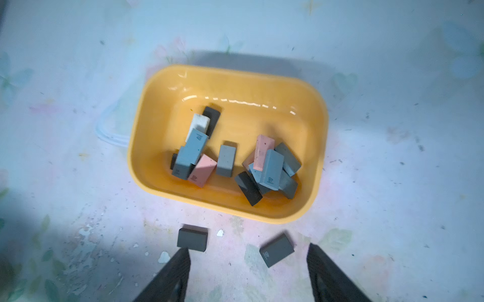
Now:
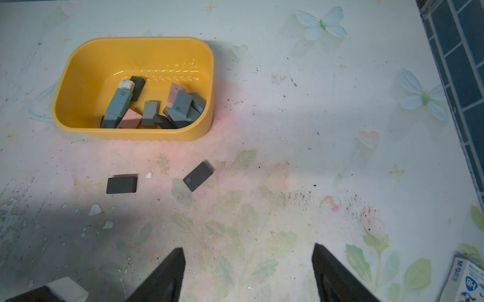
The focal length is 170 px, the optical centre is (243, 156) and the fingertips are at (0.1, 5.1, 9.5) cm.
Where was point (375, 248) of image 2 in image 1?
out of view
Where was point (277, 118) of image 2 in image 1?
[386, 193]
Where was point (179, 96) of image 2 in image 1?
[271, 159]
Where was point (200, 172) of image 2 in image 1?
[280, 248]
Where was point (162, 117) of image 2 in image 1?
[244, 177]
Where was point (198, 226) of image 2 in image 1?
out of view
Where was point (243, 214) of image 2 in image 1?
out of view
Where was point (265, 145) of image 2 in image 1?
[364, 227]
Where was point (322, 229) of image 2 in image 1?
out of view
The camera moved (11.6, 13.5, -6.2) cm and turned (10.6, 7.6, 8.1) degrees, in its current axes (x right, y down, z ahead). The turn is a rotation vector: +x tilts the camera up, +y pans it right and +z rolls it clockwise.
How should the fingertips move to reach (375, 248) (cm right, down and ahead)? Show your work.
Same point in image 1: out of view, so can't triangulate
Estimated depth ≈ 25.8 cm
Right of the camera ≈ 20.0 cm
Down from the camera ≈ 13.1 cm
From the fingertips = (right, down, depth) - fingertips = (20.0, 13.1, 25.8) - (0.1, 5.1, 9.5) = (19.9, 8.0, 16.3) cm
Between the fingers? no
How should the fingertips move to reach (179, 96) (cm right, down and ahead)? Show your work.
Same point in image 1: (271, 159)
Lens distortion: small
Corrected for the turn = (271, 159) rotated by (-10.6, -7.6, -8.1) degrees = (251, 188)
Shift in y = 188 - 96 = 92 px
Pixels from centre = 188 - 156 = 32 px
Depth = (focal length * move down - pixels from centre * move ahead) / shift = (170 * 13.5 - 32 * (-6.2)) / 92 = (2295 - (-198.4)) / 92 = 2493.4 / 92 = 27.1 cm
Right of the camera ≈ -10.3 cm
Down from the camera ≈ -8.9 cm
From the fingertips = (right, down, depth) - fingertips = (-10.3, -8.9, 27.1) - (0.1, 5.1, 9.5) = (-10.4, -14.0, 17.6) cm
Between the fingers? no
